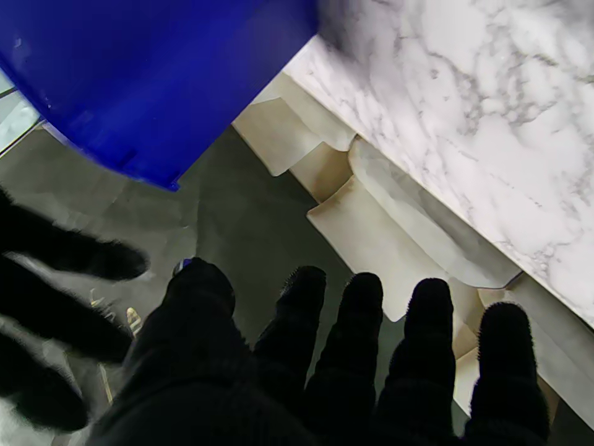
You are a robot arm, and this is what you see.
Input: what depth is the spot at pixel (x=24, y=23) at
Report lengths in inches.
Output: about 10.2 in
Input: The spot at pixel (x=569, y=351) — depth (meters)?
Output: about 0.550 m
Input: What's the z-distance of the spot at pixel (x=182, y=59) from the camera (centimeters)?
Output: about 27.6 cm
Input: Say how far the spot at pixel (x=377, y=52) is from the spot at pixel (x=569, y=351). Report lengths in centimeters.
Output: about 60.5 cm
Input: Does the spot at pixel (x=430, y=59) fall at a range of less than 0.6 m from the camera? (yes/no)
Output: yes
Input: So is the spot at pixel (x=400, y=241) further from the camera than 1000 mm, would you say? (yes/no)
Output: no
